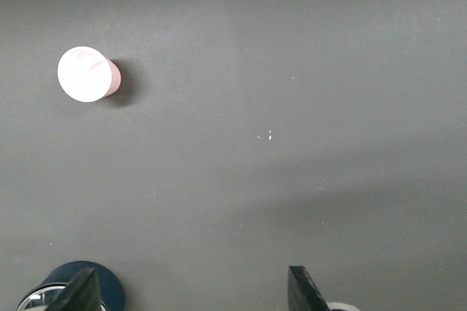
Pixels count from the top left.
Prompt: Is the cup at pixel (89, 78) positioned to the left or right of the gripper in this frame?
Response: Left

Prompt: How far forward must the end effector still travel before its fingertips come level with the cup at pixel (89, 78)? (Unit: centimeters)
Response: ~32.6 cm

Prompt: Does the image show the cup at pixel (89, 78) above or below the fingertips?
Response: Above

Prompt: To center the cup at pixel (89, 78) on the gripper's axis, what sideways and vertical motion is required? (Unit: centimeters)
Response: Left by 17.6 cm, up by 16.3 cm

